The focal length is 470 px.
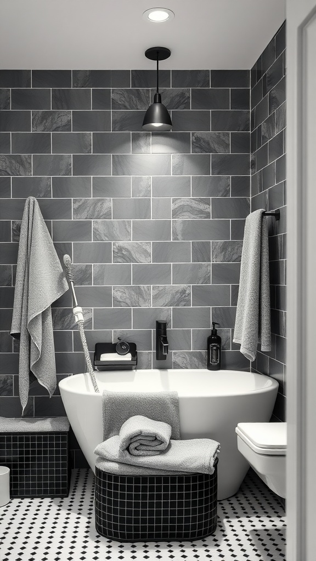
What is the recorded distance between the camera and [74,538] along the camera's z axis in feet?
8.04

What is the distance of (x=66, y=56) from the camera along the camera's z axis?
10.7 feet

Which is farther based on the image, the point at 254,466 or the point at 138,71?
the point at 138,71

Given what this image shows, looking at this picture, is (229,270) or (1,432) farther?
(229,270)

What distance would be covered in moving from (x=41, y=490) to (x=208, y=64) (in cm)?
313

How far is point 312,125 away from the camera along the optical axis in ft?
2.53

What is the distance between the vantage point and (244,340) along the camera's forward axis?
2.99 m

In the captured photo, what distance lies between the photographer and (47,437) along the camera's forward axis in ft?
9.76

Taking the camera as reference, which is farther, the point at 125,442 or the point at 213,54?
the point at 213,54

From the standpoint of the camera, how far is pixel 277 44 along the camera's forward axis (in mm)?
2916

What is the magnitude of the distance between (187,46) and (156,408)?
2.33 m

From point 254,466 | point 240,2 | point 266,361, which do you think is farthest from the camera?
point 266,361

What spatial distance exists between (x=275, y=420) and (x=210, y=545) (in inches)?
35.3

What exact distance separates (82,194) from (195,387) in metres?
1.64

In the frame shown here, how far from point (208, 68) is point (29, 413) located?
2.85 m

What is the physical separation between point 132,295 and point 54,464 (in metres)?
1.26

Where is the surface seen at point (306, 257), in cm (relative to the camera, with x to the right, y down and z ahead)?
(25, -4, 80)

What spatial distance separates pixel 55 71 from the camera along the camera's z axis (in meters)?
3.47

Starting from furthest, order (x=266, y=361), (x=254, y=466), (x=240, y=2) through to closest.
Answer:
1. (x=266, y=361)
2. (x=240, y=2)
3. (x=254, y=466)

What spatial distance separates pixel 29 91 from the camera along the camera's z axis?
11.3 ft

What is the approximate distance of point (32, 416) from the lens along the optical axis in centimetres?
345

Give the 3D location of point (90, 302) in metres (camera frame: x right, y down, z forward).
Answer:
(-0.49, 0.16, 3.49)

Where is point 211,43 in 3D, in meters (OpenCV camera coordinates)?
(0.35, -1.55, 3.10)
